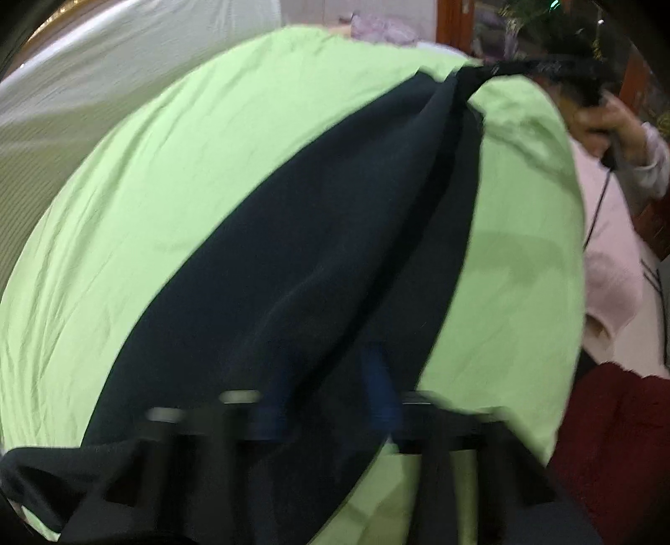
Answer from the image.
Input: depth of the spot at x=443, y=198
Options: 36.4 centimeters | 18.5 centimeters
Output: 18.5 centimeters
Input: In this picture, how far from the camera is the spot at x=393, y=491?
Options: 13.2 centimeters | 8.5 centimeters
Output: 13.2 centimeters
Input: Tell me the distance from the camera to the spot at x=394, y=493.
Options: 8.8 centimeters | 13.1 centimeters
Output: 13.1 centimeters
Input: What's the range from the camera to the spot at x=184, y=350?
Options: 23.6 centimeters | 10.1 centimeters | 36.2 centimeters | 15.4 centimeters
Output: 15.4 centimeters
